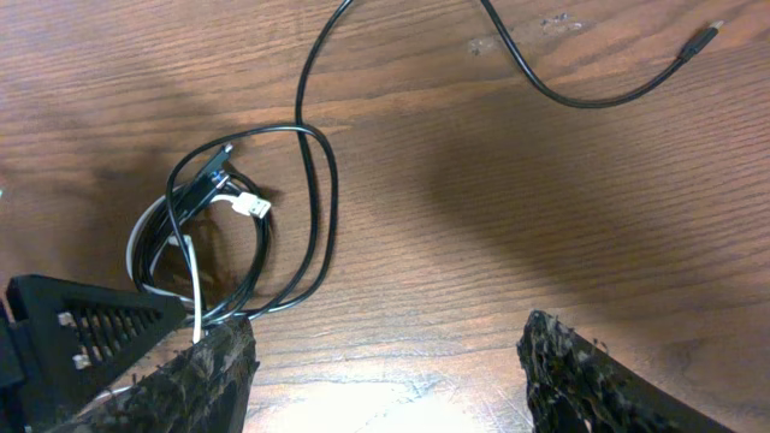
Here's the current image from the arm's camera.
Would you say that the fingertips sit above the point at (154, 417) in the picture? yes
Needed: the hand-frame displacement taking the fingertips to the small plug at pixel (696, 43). right by 21.5 centimetres, up by 6.8 centimetres, forward by 22.1 centimetres
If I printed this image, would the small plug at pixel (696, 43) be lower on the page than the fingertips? no
